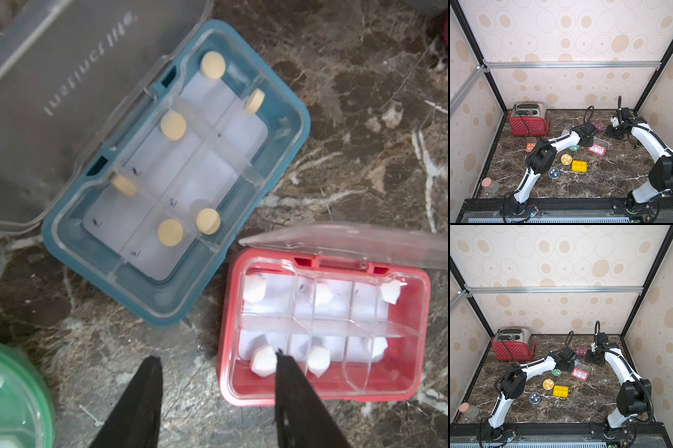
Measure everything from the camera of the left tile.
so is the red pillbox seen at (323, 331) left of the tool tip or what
No
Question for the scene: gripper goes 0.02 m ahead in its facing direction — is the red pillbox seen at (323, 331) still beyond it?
Yes
